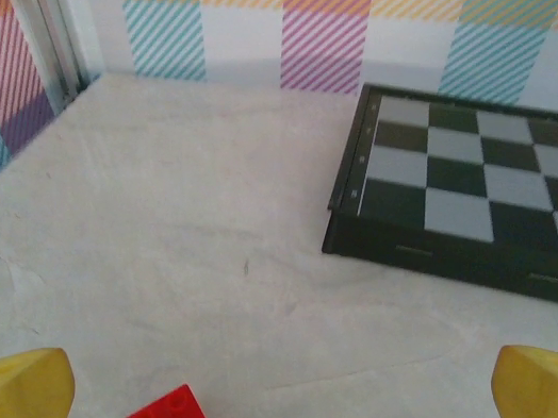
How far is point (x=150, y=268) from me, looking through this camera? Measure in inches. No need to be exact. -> 11 in
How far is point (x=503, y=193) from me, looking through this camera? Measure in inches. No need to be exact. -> 11 in
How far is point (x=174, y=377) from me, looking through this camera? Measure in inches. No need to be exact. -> 9 in
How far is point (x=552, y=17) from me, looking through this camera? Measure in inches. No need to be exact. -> 16 in
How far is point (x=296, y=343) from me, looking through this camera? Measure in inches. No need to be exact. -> 9 in
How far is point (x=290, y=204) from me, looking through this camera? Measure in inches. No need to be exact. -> 13 in
